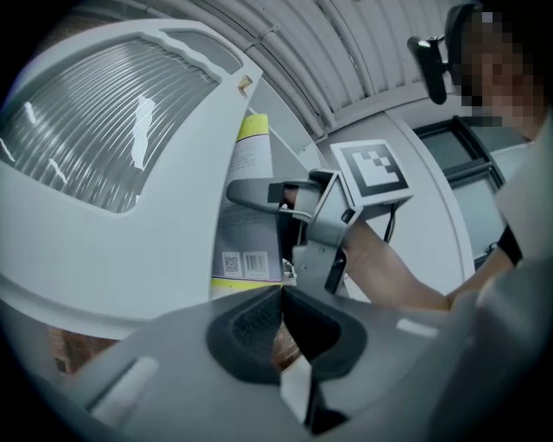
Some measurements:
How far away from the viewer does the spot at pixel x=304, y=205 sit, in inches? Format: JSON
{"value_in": 4.8}
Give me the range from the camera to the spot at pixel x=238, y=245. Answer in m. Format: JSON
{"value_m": 0.164}
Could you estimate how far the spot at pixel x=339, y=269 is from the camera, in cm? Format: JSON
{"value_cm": 11.4}
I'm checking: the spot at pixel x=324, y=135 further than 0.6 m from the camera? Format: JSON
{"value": true}
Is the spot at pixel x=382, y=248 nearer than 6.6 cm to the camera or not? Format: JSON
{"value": false}
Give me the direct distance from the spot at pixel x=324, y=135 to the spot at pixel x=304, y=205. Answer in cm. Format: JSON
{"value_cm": 141.3}
